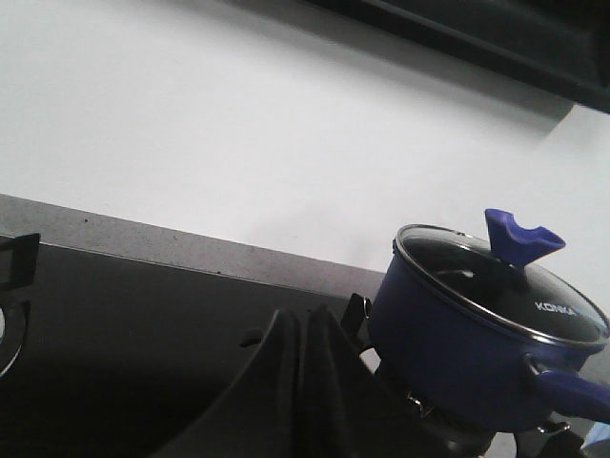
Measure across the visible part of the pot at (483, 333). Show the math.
Real size: about 15.4 cm
Edge pixels: (488, 209), (488, 428)
Size in the image = 428 - 209 = 219 px
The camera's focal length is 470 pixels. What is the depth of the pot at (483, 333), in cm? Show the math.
Distance from the camera = focal length * real size / size in the image = 470 * 15.4 / 219 = 33.1 cm
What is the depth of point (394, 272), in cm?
37.2
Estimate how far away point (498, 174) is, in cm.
64.6
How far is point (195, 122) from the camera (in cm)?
54.0
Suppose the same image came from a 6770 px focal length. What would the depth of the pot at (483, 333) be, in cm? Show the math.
Distance from the camera = focal length * real size / size in the image = 6770 * 15.4 / 219 = 476.1 cm
